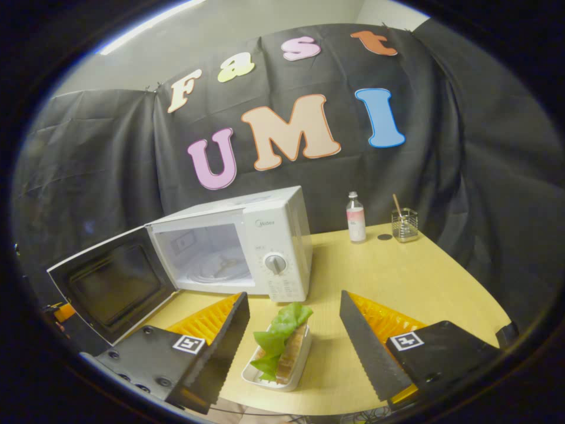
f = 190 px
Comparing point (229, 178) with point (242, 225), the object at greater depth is point (229, 178).
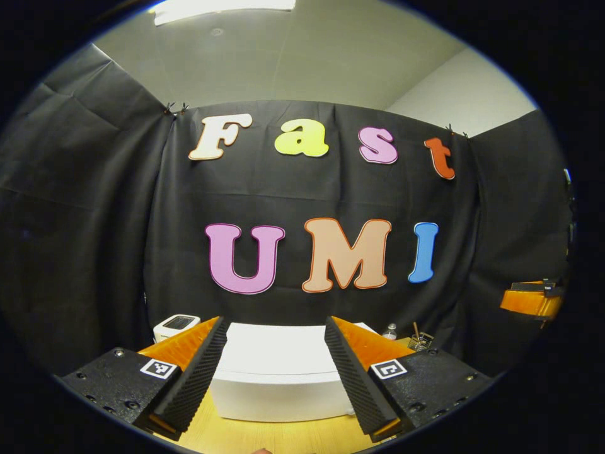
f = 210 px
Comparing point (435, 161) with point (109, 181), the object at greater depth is point (435, 161).
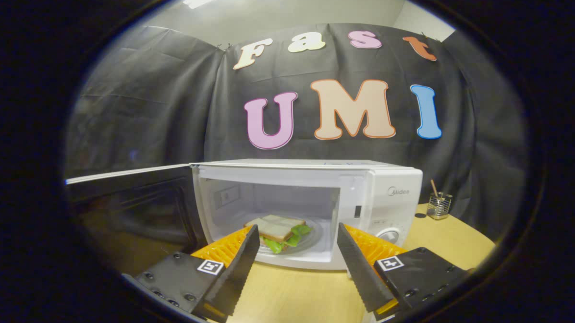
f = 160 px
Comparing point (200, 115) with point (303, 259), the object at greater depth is point (200, 115).
